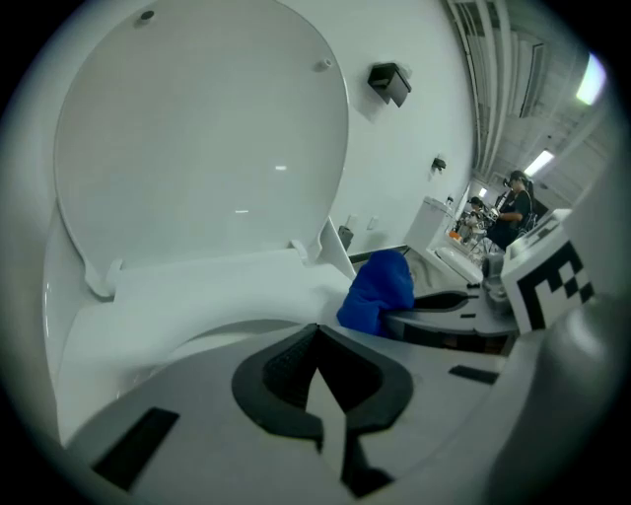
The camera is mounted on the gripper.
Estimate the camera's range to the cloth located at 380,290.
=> approx. 14.1 cm
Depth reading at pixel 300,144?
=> approx. 17.6 cm
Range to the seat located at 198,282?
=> approx. 13.1 cm
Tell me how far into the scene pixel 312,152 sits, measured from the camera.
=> approx. 18.8 cm
